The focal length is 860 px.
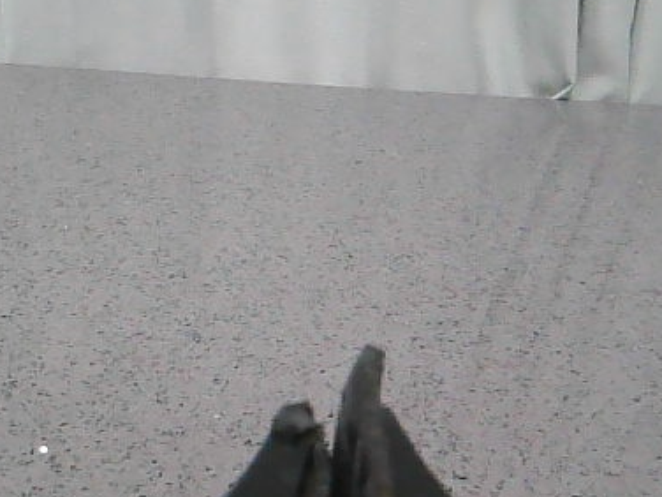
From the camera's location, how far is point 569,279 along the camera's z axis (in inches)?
20.29

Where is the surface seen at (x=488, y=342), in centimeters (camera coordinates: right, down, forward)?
(8.2, 4.9, 44.9)

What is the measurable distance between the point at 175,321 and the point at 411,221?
19.2cm

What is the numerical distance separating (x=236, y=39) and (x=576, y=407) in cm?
51.8

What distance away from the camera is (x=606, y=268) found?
53.3 centimetres

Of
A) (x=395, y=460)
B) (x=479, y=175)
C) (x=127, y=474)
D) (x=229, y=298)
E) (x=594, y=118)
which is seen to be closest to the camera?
(x=395, y=460)

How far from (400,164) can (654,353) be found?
0.869 ft

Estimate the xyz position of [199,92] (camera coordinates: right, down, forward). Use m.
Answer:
(-0.116, -0.137, 0.768)

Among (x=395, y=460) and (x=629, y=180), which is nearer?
(x=395, y=460)

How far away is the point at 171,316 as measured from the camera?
1.468 feet

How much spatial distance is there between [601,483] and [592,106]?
1.757ft

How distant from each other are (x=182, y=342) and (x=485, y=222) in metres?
0.242

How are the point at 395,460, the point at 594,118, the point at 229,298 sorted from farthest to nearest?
the point at 594,118, the point at 229,298, the point at 395,460

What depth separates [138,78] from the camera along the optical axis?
0.788 m

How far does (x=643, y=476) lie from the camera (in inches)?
14.36

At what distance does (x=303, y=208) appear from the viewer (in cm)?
57.5

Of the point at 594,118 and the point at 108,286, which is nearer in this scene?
the point at 108,286

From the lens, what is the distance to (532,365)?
0.432 meters

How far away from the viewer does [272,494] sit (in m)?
0.089

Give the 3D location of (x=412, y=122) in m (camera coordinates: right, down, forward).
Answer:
(0.071, -0.108, 0.745)

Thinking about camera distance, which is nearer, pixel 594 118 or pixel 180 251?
pixel 180 251

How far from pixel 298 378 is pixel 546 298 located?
6.57 inches

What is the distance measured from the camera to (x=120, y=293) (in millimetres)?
462
